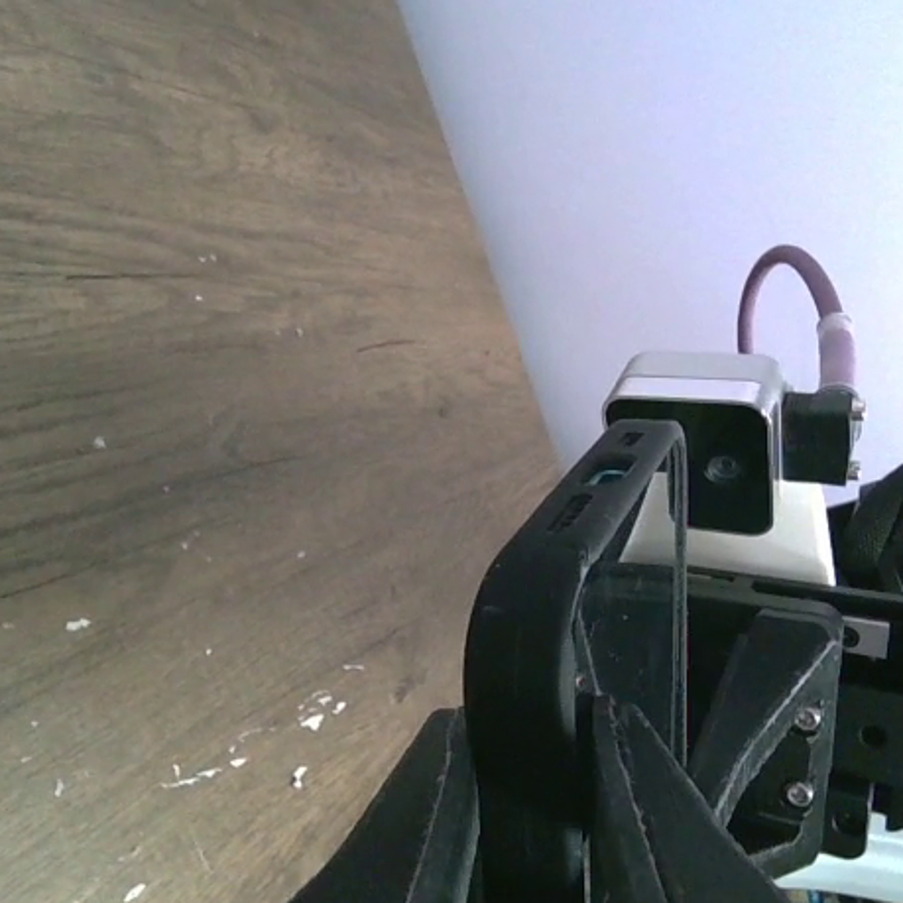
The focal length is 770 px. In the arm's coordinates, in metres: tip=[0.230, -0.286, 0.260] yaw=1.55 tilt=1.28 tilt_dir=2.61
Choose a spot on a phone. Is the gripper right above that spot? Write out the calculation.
Phone: at (563, 583)
Going straight down, the gripper lands at: (534, 751)
Offset right in the image ≈ -0.016 m, after correcting for the viewing angle (in raw pixels, the point is right of the landing spot)
Offset up in the image ≈ 0.014 m
Image right, in the arm's axes = (cos(yaw), sin(yaw)) = (cos(1.55), sin(1.55)) = (0.021, 1.000)
Image up, in the arm's axes = (-sin(yaw), cos(yaw)) = (-1.000, 0.021)
Move = offset right * image right + offset up * image up = -0.016 * (0.021, 1.000) + 0.014 * (-1.000, 0.021) = (-0.014, -0.016) m
Target = tip + move = (0.230, -0.286) + (-0.014, -0.016) = (0.216, -0.302) m
Distance to move = sqrt((-0.014)^2 + (-0.016)^2) = 0.021 m
Lined up (within 0.02 m)? 0.021 >= 0.02, so no
